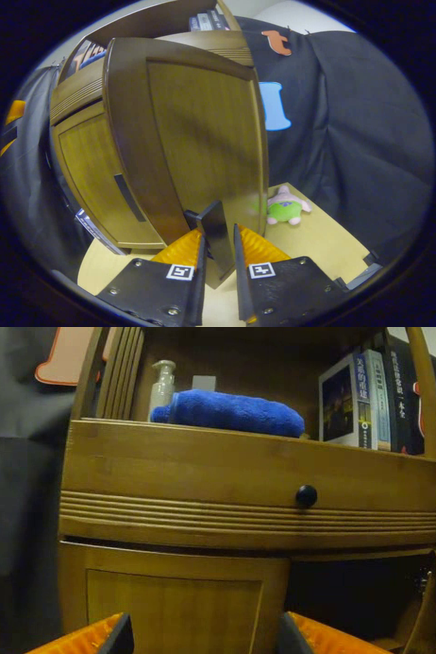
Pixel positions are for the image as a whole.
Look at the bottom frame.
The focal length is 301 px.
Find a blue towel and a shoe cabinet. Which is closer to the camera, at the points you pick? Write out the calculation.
Blue towel: pixel (232, 412), depth ≈ 35.3 cm
Shoe cabinet: pixel (256, 493), depth ≈ 31.4 cm
Depths: 31.4 < 35.3
Closer to the camera: shoe cabinet
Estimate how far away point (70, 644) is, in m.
0.10
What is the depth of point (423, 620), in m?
0.34
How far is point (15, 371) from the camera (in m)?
0.61
